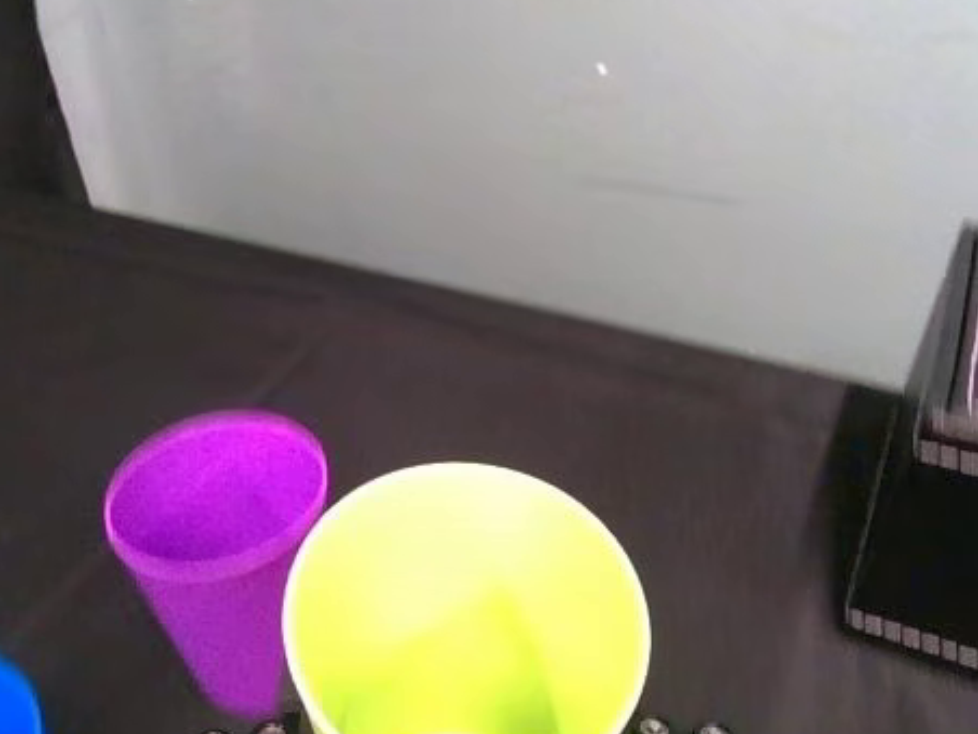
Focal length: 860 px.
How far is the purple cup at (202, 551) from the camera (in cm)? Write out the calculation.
True size ≈ 7.5 cm
Edge pixels: (180, 651), (234, 413)
Size in pixels = √((234 − 180)² + (651 − 413)²) = 244 px
Distance = focal length × true size / size in pixels = 860 × 7.5 / 244 = 26.4 cm
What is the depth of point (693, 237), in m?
0.66
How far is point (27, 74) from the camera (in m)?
0.78
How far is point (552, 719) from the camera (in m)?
0.17
